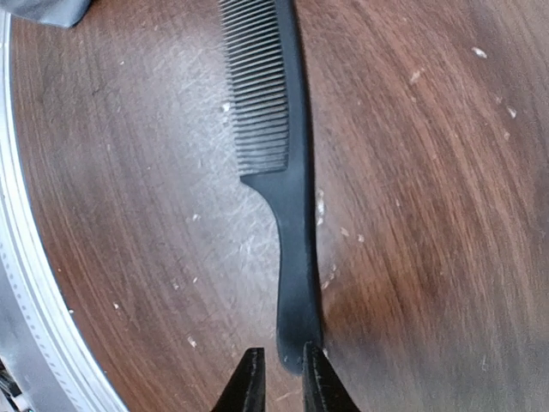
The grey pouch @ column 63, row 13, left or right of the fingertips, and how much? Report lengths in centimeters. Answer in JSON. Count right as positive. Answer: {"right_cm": -12.3}
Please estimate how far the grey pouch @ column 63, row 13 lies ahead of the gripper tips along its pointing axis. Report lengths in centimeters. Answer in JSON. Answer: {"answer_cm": 7.9}
